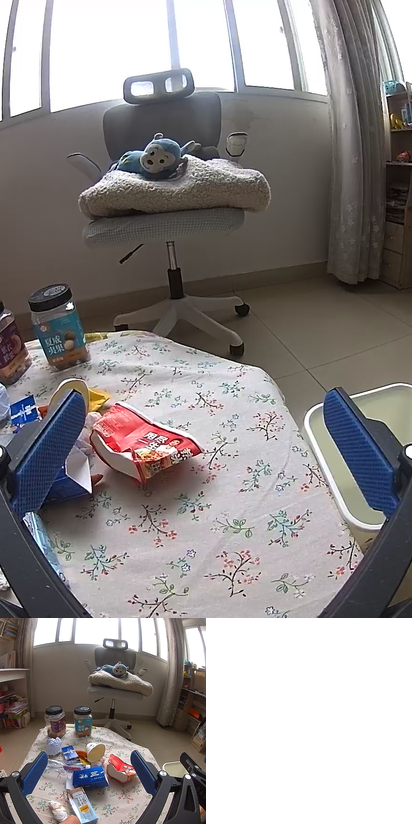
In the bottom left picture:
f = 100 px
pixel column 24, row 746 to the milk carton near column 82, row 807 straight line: 87cm.
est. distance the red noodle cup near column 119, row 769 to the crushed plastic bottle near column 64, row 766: 20cm.
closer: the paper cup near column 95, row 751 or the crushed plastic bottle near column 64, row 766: The crushed plastic bottle.
